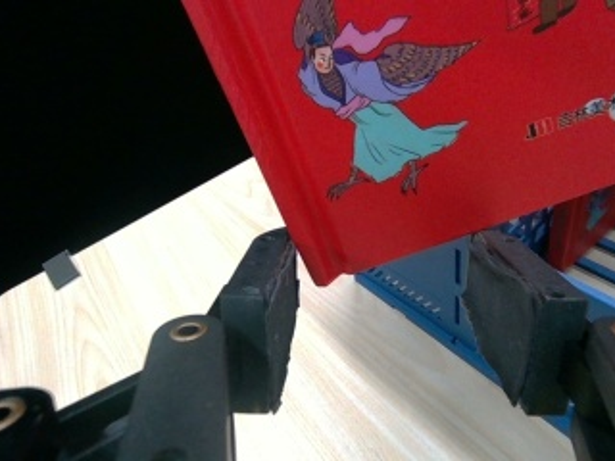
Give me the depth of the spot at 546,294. approx. 6.7 cm
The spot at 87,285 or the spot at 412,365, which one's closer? the spot at 412,365
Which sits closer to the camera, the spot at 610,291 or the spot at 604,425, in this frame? the spot at 604,425
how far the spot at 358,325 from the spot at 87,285 approx. 23.2 cm
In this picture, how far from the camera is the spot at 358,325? approx. 26.5 cm
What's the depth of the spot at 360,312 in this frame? approx. 27.1 cm
